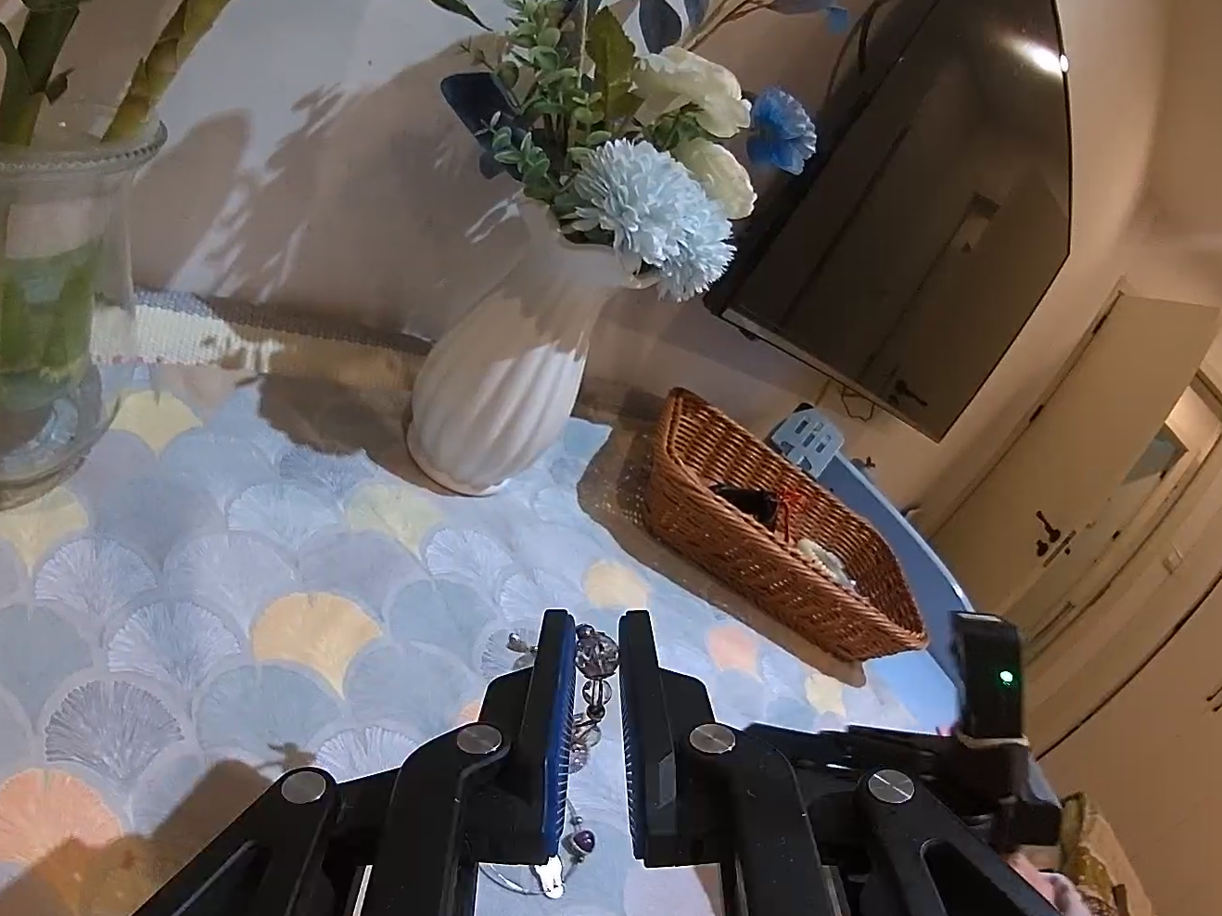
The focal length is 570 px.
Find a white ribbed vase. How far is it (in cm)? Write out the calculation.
Location: (497, 386)
Edge pixels: (456, 324), (575, 397)
Size in the image = √((575 − 456)² + (397 − 324)²) = 140 px
Physical size ≈ 8.0 cm
Depth = focal length × physical size ÷ size in the image = 570 × 8.0 ÷ 140 = 32.6 cm
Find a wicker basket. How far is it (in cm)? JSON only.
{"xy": [703, 449], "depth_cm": 54.5}
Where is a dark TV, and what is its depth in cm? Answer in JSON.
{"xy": [903, 260], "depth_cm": 48.3}
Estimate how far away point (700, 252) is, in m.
0.275
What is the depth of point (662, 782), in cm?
7.1
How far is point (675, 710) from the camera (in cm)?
8.7
